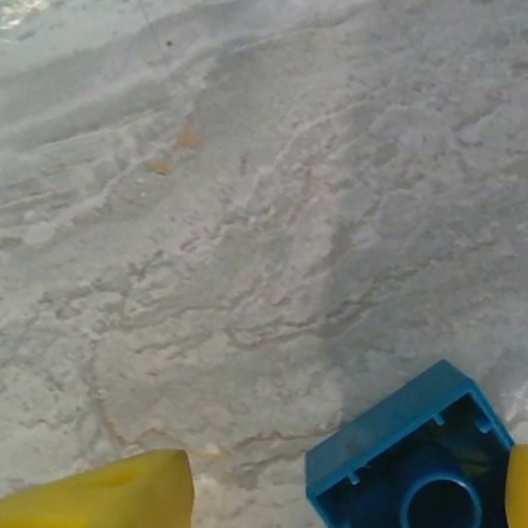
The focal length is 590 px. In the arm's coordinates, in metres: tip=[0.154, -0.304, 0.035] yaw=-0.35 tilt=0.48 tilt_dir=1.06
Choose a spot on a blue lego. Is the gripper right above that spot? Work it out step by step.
Blue lego: pixel (406, 483)
Going straight down, the gripper lands at: (344, 472)
Offset right in the picture ≈ 0.009 m
Offset up in the picture ≈ 0.000 m
Picture right, in the arm's axes = (cos(yaw), sin(yaw)) = (cos(-0.35), sin(-0.35)) = (0.939, -0.343)
Picture up, in the arm's axes = (-sin(yaw), cos(yaw)) = (0.343, 0.939)
Move = offset right × picture right + offset up × picture up = 0.009 × (0.939, -0.343) + 0.000 × (0.343, 0.939) = (0.008, -0.003) m
Goal = tip + move = (0.154, -0.304) + (0.008, -0.003) = (0.162, -0.307) m
Distance to move = √(0.008² + (-0.003)²) = 0.009 m
Lined up (within 0.02 m)? 0.009 < 0.02, so yes
